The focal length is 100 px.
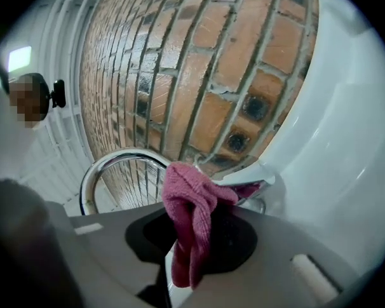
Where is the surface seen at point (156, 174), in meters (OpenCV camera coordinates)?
(-0.126, 0.074, 0.321)

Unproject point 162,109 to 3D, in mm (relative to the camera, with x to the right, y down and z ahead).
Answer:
(-68, -101, 200)

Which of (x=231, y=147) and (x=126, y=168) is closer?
(x=231, y=147)

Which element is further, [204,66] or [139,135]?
[139,135]

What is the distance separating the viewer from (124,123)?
29.1 cm

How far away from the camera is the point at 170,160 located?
0.837 feet

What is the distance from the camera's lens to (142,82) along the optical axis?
191mm

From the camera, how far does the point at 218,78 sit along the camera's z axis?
128 millimetres

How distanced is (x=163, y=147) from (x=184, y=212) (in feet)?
0.657

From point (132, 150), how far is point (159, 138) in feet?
0.332

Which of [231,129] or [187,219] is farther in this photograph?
[231,129]

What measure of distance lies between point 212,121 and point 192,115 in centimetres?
4.1

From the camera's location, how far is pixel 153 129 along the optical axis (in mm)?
238

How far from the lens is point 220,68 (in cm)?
12.0

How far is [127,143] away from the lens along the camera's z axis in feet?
1.090

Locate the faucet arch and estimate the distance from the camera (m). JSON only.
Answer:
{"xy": [114, 158], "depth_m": 0.130}

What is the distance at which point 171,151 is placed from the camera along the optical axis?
0.790ft

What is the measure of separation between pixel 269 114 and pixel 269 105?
0.015m

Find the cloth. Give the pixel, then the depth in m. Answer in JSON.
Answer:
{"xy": [190, 215], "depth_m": 0.074}
